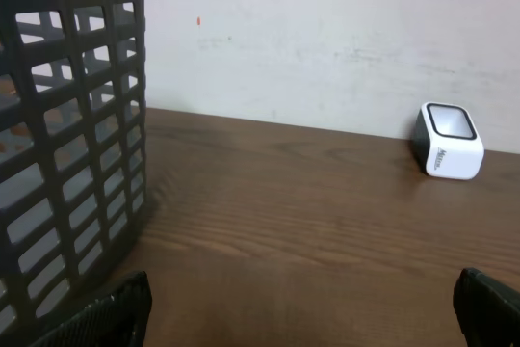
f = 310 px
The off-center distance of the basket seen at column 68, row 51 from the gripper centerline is 12.3 cm left.
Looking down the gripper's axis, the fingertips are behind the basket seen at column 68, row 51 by 10.4 cm.
